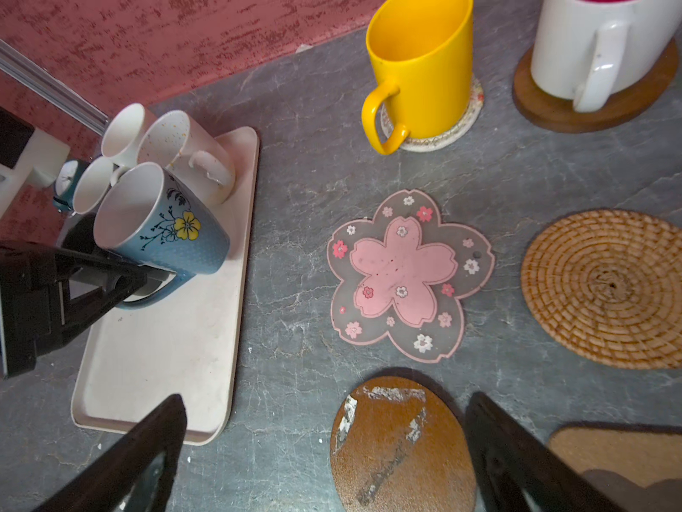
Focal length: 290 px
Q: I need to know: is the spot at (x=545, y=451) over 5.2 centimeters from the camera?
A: yes
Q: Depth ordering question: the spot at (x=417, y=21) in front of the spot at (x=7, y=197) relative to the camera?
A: no
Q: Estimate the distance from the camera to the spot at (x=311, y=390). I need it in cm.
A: 27.4 centimeters
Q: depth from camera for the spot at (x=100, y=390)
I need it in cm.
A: 37.1 centimeters
